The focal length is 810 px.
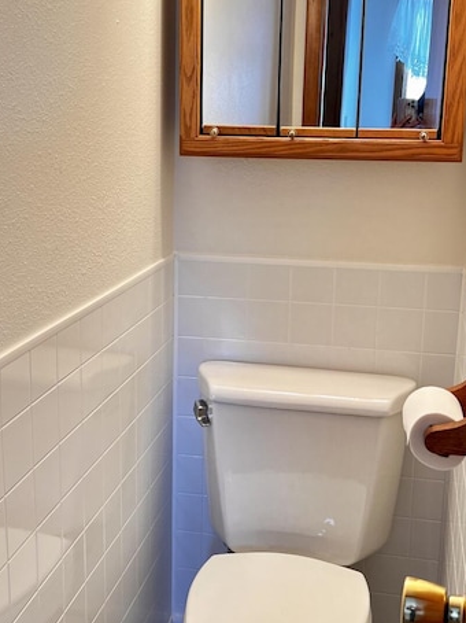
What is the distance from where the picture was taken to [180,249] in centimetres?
213

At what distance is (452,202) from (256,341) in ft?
1.98

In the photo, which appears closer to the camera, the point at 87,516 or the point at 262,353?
the point at 87,516

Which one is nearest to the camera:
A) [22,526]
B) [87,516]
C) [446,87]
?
[22,526]

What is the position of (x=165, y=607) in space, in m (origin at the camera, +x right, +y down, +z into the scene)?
(-0.19, 0.81, 2.25)

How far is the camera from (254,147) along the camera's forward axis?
76.8 inches

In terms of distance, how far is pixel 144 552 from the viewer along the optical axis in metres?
1.99

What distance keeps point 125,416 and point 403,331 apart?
75 cm

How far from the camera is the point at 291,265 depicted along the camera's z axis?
209 centimetres

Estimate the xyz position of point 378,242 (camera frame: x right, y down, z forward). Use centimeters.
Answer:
(37, -17, 205)

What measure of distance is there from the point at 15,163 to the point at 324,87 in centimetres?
96

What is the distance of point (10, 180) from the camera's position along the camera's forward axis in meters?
1.18

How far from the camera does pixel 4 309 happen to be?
3.88ft

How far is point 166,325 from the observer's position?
6.82ft

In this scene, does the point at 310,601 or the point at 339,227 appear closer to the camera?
the point at 310,601

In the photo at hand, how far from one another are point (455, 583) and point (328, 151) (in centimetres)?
99

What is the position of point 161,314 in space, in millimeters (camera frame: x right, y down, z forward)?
(-179, 8, 2016)

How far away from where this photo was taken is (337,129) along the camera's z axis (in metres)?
1.93

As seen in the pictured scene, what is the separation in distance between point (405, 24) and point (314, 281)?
0.65 metres

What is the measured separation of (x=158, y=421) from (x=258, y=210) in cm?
59

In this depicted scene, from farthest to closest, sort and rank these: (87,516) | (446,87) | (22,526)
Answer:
(446,87), (87,516), (22,526)

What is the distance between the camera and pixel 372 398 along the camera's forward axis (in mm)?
1904

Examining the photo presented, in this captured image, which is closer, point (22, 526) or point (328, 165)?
point (22, 526)
